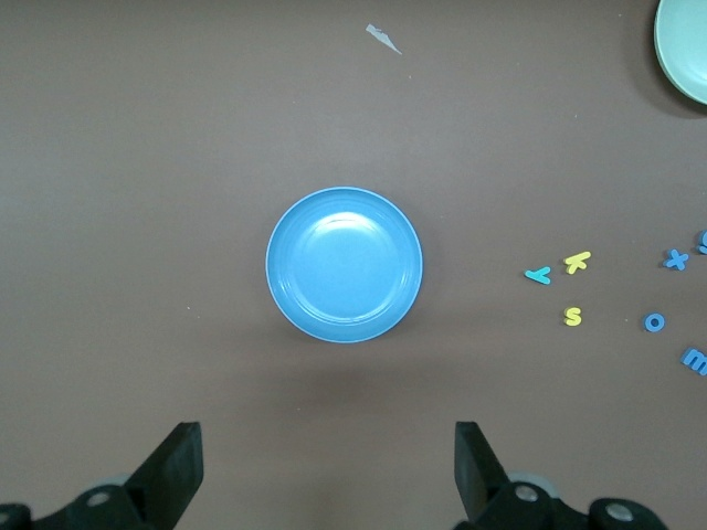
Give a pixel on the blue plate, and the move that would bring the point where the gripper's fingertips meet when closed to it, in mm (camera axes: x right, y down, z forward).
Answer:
(343, 265), offset (-8, -68, 391)

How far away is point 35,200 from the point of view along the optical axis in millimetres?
558

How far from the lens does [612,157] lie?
1.793ft

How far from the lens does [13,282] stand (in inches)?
22.41

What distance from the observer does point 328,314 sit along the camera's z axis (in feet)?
1.839

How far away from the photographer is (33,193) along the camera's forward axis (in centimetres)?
55.7

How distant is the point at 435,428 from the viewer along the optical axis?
585mm

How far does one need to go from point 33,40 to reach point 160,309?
1.225ft

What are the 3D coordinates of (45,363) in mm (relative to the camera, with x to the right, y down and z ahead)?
(-426, 129, 580)

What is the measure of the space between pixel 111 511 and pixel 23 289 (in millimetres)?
613

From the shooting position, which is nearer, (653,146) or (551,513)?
(551,513)

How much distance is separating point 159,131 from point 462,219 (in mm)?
406

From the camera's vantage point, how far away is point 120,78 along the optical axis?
540mm

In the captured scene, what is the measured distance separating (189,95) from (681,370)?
0.745 m

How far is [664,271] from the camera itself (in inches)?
22.10

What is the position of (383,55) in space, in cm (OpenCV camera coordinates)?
(3.4, -26.9, 53.5)

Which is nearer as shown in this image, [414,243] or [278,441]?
[414,243]
